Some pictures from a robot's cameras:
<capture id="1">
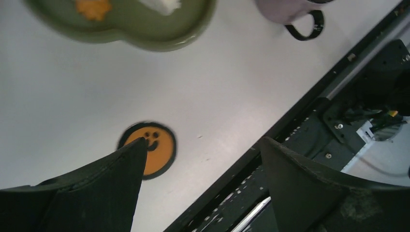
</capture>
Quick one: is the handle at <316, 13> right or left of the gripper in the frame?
right
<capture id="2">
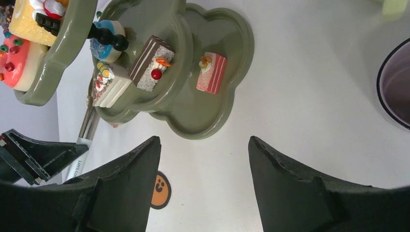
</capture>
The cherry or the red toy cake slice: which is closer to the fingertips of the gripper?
the cherry
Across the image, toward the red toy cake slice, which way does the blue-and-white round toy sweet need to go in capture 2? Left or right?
right
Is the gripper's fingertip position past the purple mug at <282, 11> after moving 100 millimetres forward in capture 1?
no
